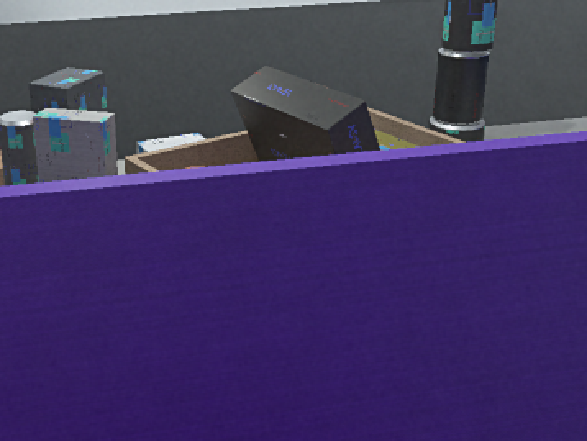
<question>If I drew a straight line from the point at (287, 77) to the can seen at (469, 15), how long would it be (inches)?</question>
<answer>14.0 in.</answer>
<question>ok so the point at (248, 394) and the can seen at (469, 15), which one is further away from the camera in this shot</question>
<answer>The can seen at (469, 15).</answer>
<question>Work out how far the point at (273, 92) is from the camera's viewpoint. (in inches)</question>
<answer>46.7 in.</answer>
